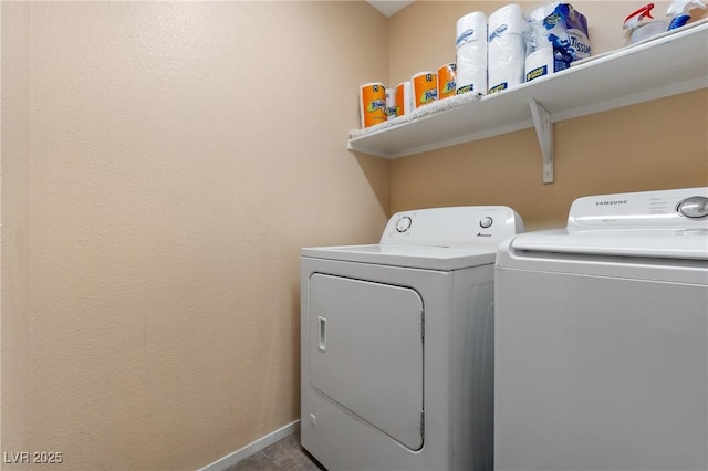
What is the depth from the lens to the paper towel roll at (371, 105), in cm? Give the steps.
Edge pixels: (371, 82), (373, 126)
Actual size across the line of sight: about 24.2 cm
Size in the image = sqrt((373 - 371)^2 + (126 - 82)^2) = 44 px
Focal length: about 310 px
Depth = focal length * actual size / size in the image = 310 * 24.2 / 44 = 170.5 cm
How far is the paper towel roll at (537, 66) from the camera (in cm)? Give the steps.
Edge pixels: (551, 47), (525, 81)
Actual size across the line of sight: about 14.9 cm
Size in the image = sqrt((551 - 525)^2 + (81 - 47)^2) = 43 px
Depth = focal length * actual size / size in the image = 310 * 14.9 / 43 = 107.4 cm
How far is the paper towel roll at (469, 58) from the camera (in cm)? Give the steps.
Edge pixels: (471, 12), (471, 91)
Actual size across the line of sight: about 32.3 cm
Size in the image = 91 - 12 = 79 px
Depth = focal length * actual size / size in the image = 310 * 32.3 / 79 = 126.7 cm
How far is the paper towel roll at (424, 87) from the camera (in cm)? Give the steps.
Edge pixels: (424, 71), (424, 105)
Actual size across the line of sight: about 17.0 cm
Size in the image = 105 - 71 = 34 px
Depth = focal length * actual size / size in the image = 310 * 17.0 / 34 = 155.0 cm
